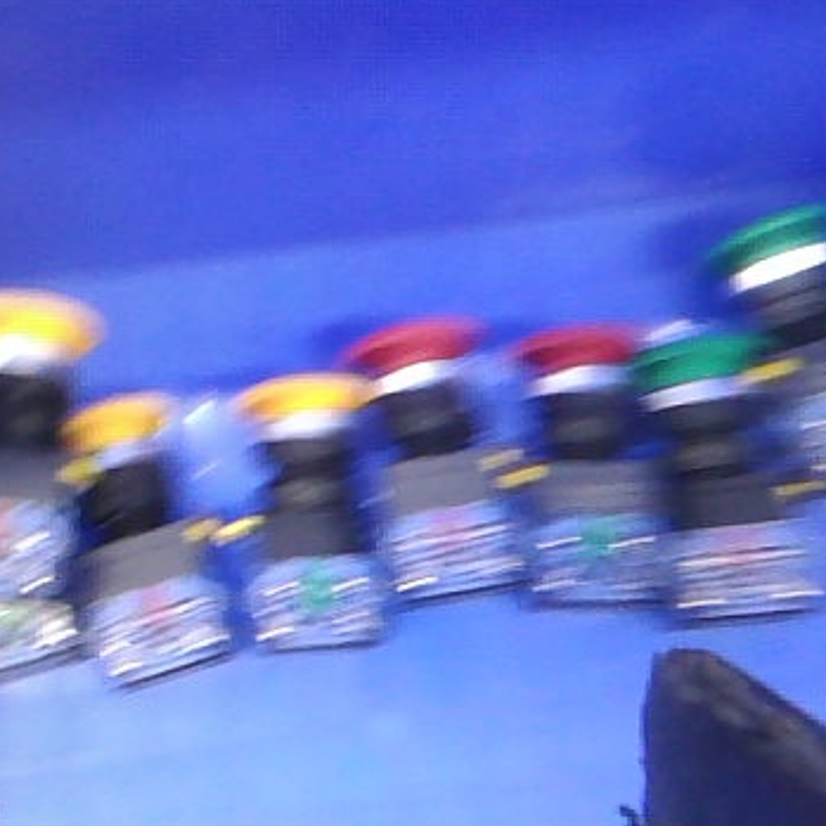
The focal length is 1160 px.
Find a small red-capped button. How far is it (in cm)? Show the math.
Location: (569, 346)
Edge pixels: (517, 355), (632, 339)
Size in pixels = √((632 - 517)² + (355 - 339)²) = 116 px
True size ≈ 3.1 cm
Distance = focal length · true size / size in pixels = 1160 · 3.1 / 116 = 31.0 cm
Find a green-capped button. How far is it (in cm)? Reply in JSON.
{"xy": [796, 228], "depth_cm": 32.4}
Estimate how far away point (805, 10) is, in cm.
28.4
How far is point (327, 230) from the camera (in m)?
0.352
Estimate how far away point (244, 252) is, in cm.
35.8
